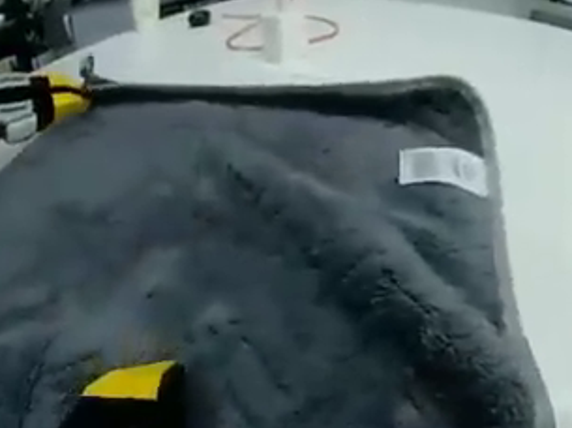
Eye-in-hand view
Find the distance between the surface at (104,196) and the camera. Round it. Tell me briefly.
Approximately 9 inches.

Find the distance between the surface at (552,325) and the camera. Round it. Tell me briefly.
Approximately 5 inches.

Find the distance between the surface at (316,17) and the camera. Round it. Tell me briefly.
Approximately 27 inches.

